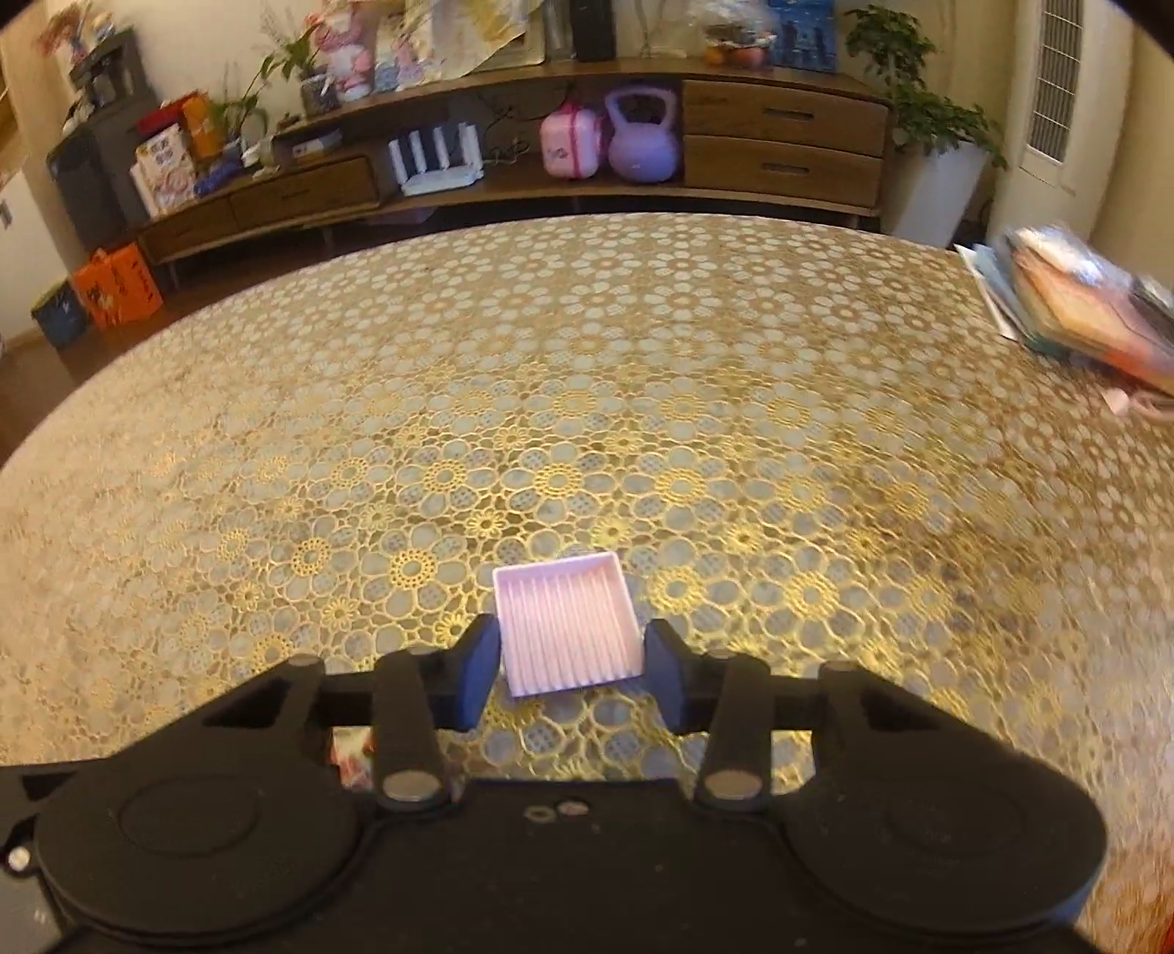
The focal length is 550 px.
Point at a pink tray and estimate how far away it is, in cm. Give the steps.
Pixel: (564, 614)
Endpoints: (559, 560), (578, 686)
Size in pixels = √((578 − 559)² + (686 − 560)²) = 127 px
Physical size ≈ 3.8 cm
Distance = focal length × physical size ÷ size in pixels = 550 × 3.8 ÷ 127 = 16.5 cm
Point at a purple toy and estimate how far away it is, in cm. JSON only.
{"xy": [646, 150], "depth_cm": 113.5}
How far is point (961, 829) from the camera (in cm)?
4.0
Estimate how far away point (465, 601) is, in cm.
19.2
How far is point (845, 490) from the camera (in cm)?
20.5
